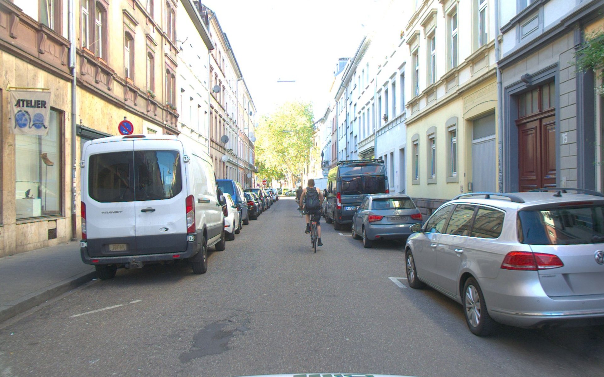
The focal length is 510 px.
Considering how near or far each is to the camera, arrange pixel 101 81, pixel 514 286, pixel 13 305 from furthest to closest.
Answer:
pixel 101 81
pixel 13 305
pixel 514 286

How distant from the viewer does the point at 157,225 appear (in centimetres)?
868

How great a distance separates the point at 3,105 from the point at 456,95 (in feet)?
44.1

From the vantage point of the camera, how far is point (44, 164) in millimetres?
13849

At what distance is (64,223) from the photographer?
13.7 meters

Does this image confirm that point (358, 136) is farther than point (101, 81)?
Yes

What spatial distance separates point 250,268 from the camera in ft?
33.2

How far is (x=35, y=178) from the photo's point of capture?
535 inches

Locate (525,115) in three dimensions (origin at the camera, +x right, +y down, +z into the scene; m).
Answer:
(5.64, -1.71, 13.08)

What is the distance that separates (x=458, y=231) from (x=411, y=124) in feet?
60.4

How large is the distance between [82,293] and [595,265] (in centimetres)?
743

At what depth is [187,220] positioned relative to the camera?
881cm

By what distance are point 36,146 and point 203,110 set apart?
74.3ft

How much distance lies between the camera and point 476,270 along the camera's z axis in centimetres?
546

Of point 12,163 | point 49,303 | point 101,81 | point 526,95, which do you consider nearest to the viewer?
point 49,303

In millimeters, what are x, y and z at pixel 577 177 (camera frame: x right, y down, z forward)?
(5442, -150, 10237)

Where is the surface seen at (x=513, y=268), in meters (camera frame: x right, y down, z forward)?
(1.98, 0.76, 4.87)

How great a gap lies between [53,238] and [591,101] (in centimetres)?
1280

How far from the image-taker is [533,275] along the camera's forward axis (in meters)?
4.76

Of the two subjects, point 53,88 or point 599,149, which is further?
point 53,88

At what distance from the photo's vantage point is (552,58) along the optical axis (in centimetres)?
1113

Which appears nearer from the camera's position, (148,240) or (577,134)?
(148,240)

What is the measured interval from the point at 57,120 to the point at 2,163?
301 cm
